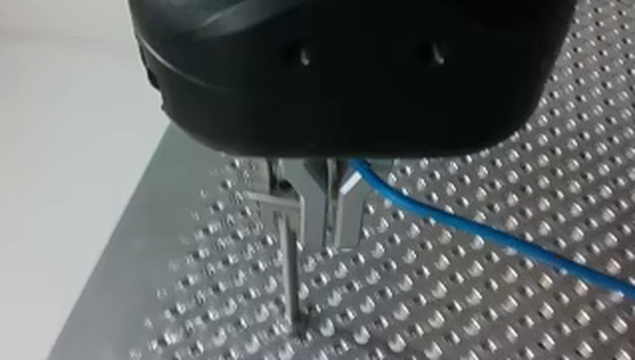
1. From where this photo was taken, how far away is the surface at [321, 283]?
14.8 in.
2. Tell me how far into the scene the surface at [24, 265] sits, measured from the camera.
47.8 in from the camera.
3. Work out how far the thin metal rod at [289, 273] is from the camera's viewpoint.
Around 12.2 in.
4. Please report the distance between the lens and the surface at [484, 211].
That's 16.1 in.
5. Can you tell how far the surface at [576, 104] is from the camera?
That's 18.8 in.
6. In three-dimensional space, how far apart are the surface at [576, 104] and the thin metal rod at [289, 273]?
About 11.4 in apart.
